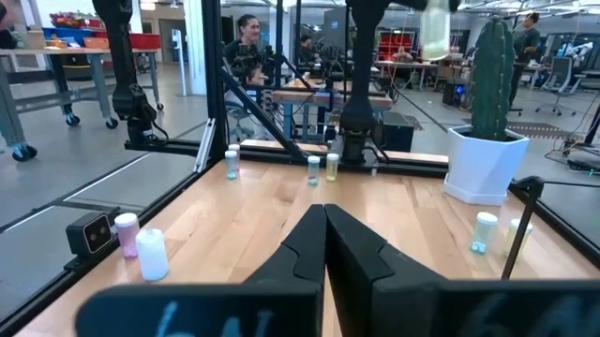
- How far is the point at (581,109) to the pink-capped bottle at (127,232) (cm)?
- About 597 centimetres apart.
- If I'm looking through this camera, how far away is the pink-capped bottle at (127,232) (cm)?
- Close to 42 centimetres.
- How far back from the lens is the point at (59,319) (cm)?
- Somewhere near 34 centimetres.
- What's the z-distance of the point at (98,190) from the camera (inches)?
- Depth: 96 inches.
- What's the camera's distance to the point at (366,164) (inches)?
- Maybe 30 inches.
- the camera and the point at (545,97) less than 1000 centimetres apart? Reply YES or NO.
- YES.
